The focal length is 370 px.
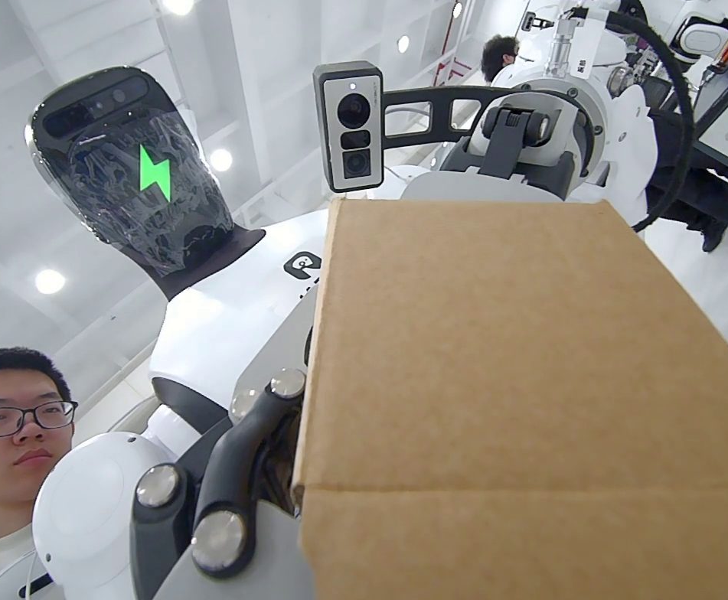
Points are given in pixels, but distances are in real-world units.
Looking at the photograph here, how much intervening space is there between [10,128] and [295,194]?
3.230m

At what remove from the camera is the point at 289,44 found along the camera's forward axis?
4.346 m

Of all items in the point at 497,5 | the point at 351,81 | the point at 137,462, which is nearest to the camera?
the point at 351,81

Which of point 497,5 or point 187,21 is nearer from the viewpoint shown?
point 187,21

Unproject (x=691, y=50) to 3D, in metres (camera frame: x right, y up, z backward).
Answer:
(1.606, 1.225, -1.650)

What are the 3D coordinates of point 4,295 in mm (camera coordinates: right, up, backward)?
(-3796, 47, -3725)

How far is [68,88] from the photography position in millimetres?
348

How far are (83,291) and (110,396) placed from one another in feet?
4.695

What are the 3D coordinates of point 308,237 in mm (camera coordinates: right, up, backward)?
(-59, 61, -370)

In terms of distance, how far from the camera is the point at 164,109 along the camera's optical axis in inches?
15.94

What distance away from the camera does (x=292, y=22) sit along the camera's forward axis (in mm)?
4223

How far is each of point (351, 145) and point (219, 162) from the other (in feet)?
16.426

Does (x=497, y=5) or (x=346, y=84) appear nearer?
(x=346, y=84)

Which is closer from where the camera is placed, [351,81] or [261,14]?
[351,81]

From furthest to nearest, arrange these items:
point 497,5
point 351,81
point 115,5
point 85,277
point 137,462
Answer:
point 497,5, point 85,277, point 115,5, point 137,462, point 351,81

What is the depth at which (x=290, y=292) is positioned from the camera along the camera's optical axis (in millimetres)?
326

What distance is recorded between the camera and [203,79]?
159.93 inches

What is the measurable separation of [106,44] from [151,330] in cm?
332.6

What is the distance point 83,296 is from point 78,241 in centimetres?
70.7

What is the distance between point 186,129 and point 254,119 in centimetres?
458.4

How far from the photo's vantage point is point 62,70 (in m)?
3.159

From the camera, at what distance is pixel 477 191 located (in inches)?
5.29

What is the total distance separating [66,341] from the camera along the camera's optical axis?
4.417 meters
